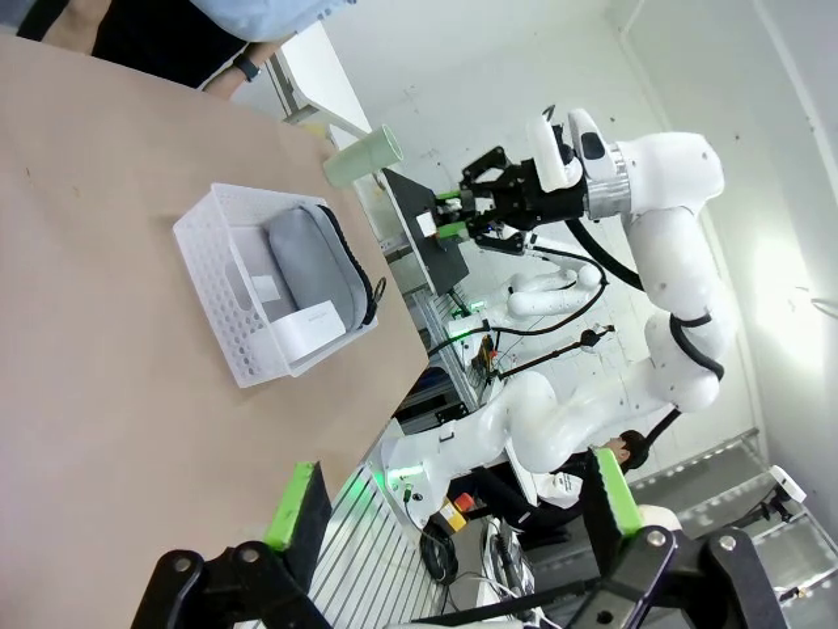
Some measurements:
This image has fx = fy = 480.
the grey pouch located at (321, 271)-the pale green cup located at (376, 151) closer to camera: the grey pouch
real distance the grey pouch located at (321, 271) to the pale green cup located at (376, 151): 16.8 inches
